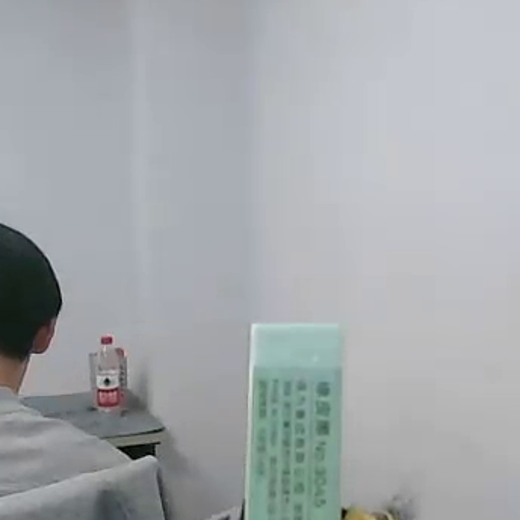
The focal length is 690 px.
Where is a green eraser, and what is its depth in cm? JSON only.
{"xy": [292, 501], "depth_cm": 13.8}
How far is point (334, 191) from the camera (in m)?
1.59
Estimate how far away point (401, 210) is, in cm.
134.2
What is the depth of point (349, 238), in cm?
152.5
